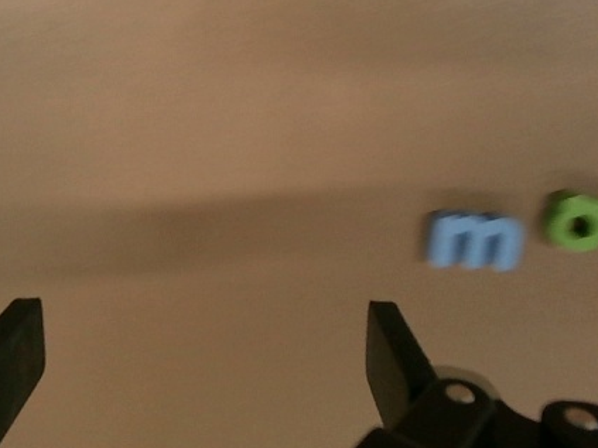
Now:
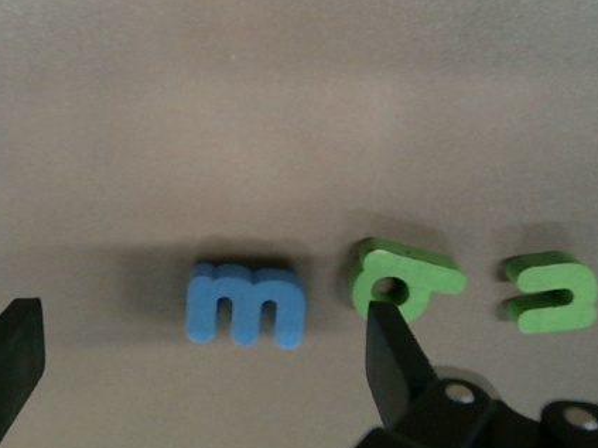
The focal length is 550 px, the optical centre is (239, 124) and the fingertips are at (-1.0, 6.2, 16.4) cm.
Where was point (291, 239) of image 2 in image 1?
[508, 190]
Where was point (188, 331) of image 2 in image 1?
[433, 257]
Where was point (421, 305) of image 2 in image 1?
out of view
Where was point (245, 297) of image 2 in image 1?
[477, 231]
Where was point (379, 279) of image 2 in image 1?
[570, 219]
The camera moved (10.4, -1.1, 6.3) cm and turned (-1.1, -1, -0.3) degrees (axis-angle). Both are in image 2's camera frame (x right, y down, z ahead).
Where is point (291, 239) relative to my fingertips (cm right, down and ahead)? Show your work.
Same point in image 1: (508, 190)
Lens distortion: small
Without the rotation = (508, 190) rotated by (1.1, 1, 0.3) degrees = (519, 181)
Shift in x = 519 - 291 = 228 px
Pixels from centre = 519 - 239 = 280 px
Depth = (focal length * move right - pixels from centre * move ahead) / shift = (550 * 10.4 - 280 * 6.3) / 228 = (5720 - 1764) / 228 = 3956 / 228 = 17.4 cm
Right of the camera = (x - centre x) * depth / focal length = (291 - 239) * 17.4 / 550 = 1.6 cm
Down from the camera = (y - centre y) * depth / focal length = (239 - 124) * 17.4 / 550 = 3.6 cm
From the fingertips = (right, down, depth) - fingertips = (1.6, 3.6, 17.4) - (-1.0, 6.2, 16.4) = (2.6, -2.6, 1.0) cm
Between the fingers? no
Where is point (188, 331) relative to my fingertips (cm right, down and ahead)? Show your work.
Same point in image 1: (433, 257)
Lens distortion: small
Without the rotation = (433, 257) rotated by (1.1, 1, 0.3) degrees = (442, 248)
Shift in x = 442 - 188 = 254 px
Pixels from centre = 442 - 239 = 203 px
Depth = (focal length * move right - pixels from centre * move ahead) / shift = (550 * 10.4 - 203 * 6.3) / 254 = (5720 - 1278.9) / 254 = 4441.1 / 254 = 17.5 cm
Right of the camera = (x - centre x) * depth / focal length = (188 - 239) * 17.5 / 550 = -1.6 cm
Down from the camera = (y - centre y) * depth / focal length = (331 - 124) * 17.5 / 550 = 6.6 cm
From the fingertips = (right, down, depth) - fingertips = (-1.6, 6.6, 17.5) - (-1.0, 6.2, 16.4) = (-0.6, 0.4, 1.1) cm
Between the fingers? maybe
